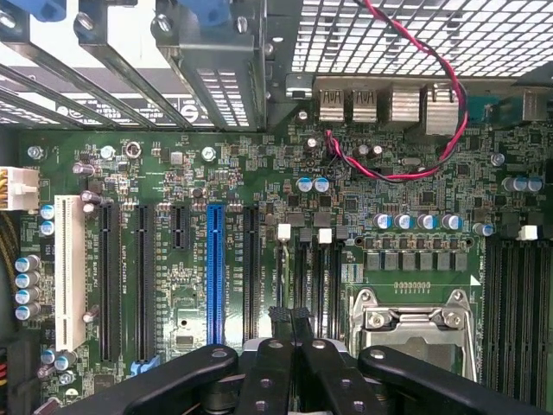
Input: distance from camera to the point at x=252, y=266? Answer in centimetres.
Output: 19.6 centimetres.
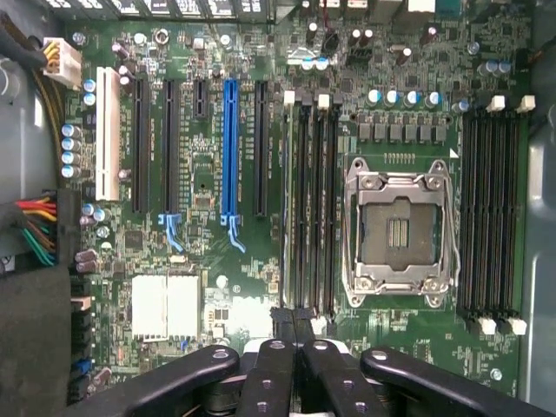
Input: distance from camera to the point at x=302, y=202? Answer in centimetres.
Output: 23.3 centimetres.
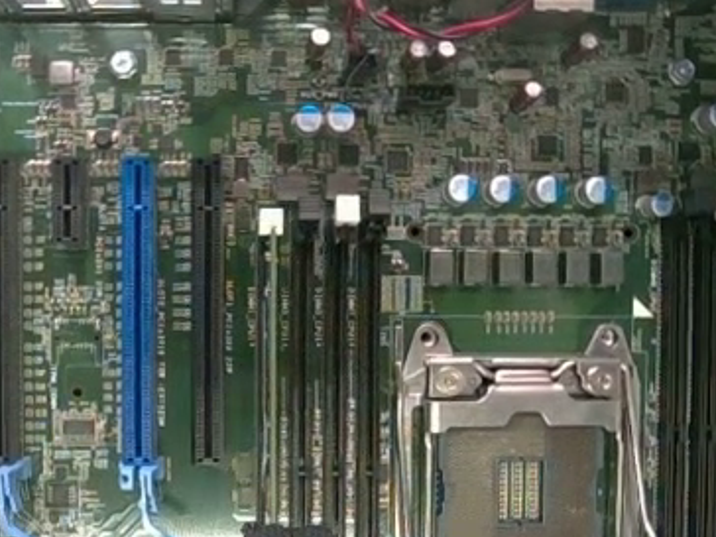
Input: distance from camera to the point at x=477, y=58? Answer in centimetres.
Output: 24.4 centimetres.
